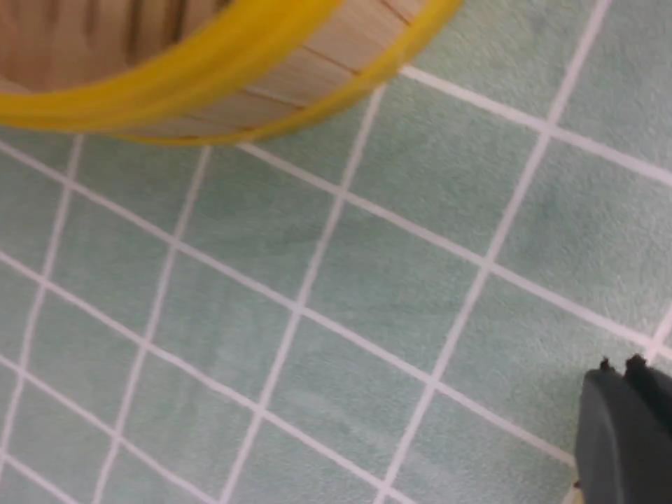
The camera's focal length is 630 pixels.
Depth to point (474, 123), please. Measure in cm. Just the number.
17.7

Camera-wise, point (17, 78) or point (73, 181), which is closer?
point (17, 78)

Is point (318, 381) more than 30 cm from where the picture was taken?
No

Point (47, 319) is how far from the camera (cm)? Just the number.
25.0

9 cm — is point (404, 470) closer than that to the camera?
No

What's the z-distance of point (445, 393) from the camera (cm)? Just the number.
19.2

